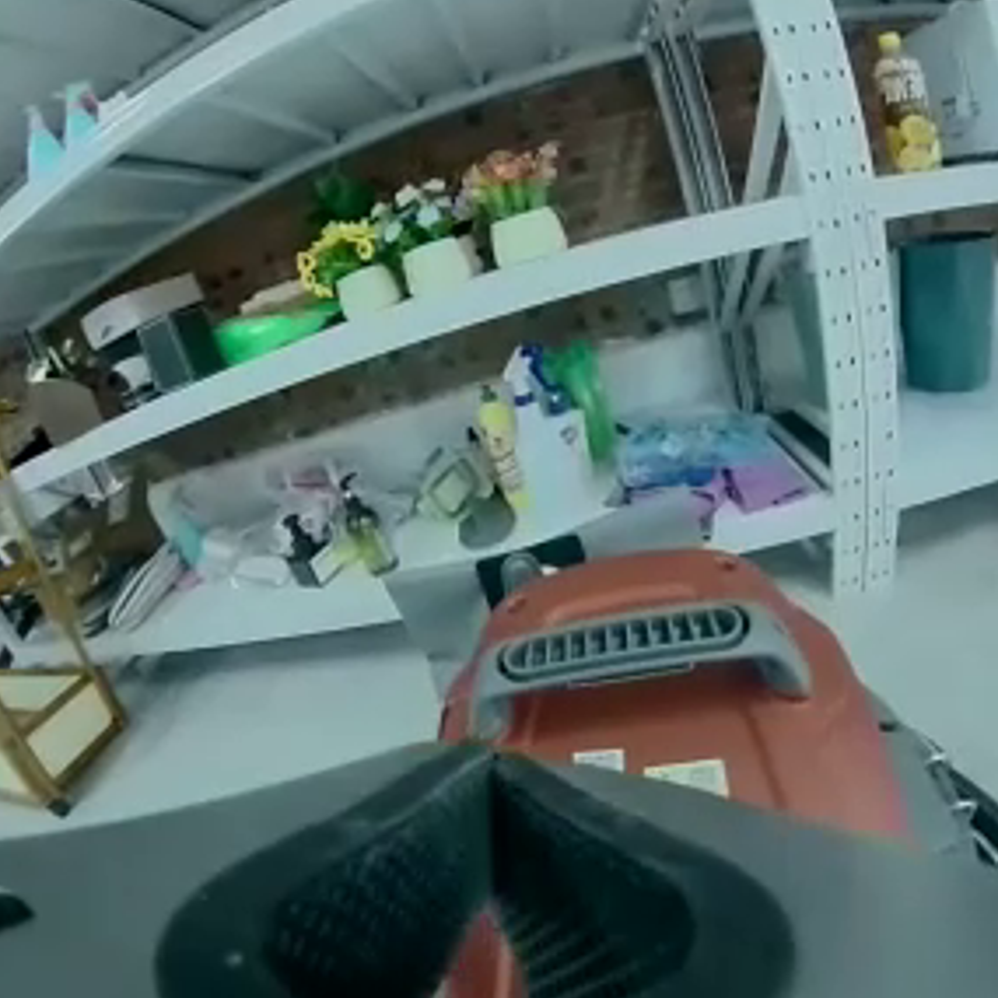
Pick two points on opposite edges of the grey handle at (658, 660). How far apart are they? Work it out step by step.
True span ≈ 13.0 cm
Edge pixels: (475, 685), (791, 643)
Apparent span = √((791 - 475)² + (685 - 643)²) = 319 px
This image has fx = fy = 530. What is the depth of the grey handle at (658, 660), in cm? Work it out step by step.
Distance from the camera = focal length × true span / apparent span = 530 × 13.0 / 319 = 21.6 cm
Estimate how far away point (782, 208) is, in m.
0.559
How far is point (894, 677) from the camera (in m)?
0.618
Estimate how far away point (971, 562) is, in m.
0.724
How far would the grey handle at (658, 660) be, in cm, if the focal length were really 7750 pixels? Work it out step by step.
Distance from the camera = focal length × true span / apparent span = 7750 × 13.0 / 319 = 315.8 cm
